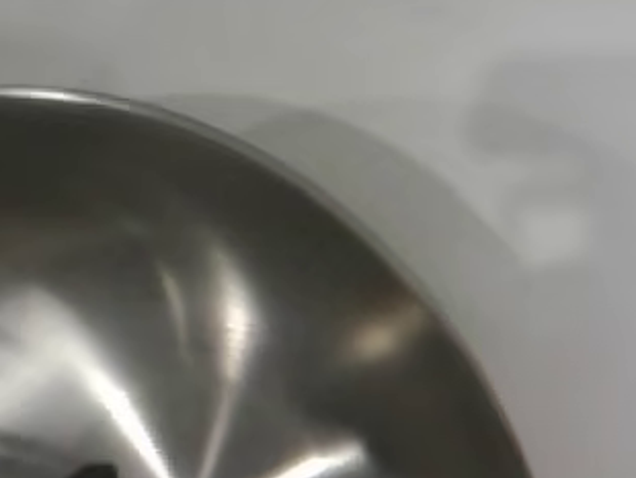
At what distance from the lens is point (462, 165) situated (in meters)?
0.319

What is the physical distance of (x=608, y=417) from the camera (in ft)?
0.988

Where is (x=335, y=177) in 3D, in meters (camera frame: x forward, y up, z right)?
(0.334, 0.019, 0.006)

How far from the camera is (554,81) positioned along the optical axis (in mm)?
311

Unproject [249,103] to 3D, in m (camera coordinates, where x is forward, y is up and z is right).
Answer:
(0.345, 0.044, -0.022)

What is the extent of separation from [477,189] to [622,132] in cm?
4.7

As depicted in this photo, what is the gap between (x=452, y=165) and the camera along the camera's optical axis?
1.051ft

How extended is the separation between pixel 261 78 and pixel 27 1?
89 millimetres

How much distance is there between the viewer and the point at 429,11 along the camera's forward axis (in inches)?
12.81

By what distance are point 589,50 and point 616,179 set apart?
0.130 ft

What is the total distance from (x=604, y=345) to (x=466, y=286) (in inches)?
1.77

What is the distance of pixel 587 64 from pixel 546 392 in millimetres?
99

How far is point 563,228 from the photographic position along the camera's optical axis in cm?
30.8

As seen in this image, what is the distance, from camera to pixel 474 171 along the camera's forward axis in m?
0.318

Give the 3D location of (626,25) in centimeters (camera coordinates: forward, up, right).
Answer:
(30.5, 6.3, 9.1)

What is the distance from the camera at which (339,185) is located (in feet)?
1.092

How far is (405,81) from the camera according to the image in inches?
12.87

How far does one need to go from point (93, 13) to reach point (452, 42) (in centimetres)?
12.3
